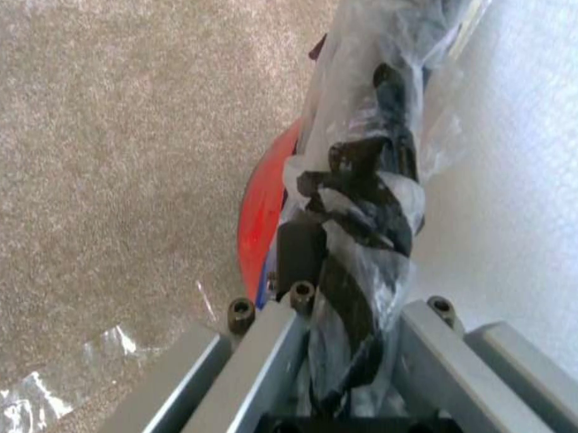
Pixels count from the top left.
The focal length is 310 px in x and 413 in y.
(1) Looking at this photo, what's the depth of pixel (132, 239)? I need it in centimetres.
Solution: 35.4 centimetres
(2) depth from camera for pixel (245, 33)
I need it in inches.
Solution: 18.6 inches
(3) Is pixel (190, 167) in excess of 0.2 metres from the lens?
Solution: yep
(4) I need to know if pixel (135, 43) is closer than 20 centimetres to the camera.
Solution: nope
